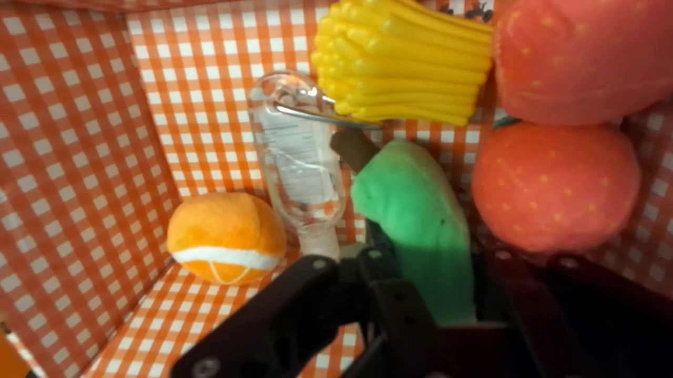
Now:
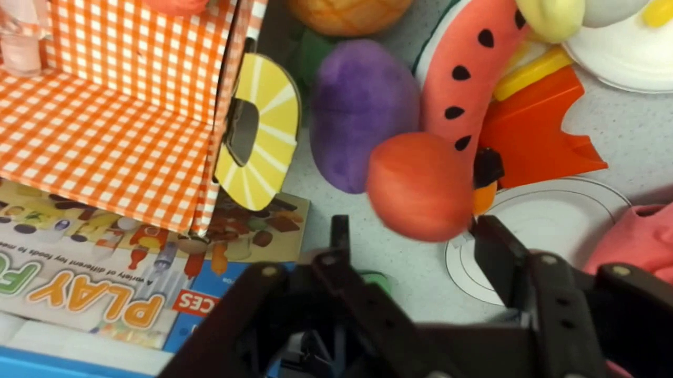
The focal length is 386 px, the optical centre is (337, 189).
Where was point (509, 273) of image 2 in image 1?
on the gripper
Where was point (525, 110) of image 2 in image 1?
out of view
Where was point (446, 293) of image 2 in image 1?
out of view
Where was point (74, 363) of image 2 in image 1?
out of view
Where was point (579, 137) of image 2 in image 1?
out of view
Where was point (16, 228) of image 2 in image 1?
out of view
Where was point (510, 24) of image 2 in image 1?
out of view
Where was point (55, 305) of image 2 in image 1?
out of view
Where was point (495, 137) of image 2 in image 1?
out of view
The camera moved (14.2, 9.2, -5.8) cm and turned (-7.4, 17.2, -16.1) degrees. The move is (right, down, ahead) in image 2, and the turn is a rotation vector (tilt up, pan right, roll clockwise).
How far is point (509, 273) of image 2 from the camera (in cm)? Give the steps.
Match in image 1: it moves with the camera, so can't triangulate
Depth ≈ 13.4 cm
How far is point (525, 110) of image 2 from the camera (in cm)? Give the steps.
Match in image 1: out of view, so can't triangulate
Depth ≈ 25.1 cm
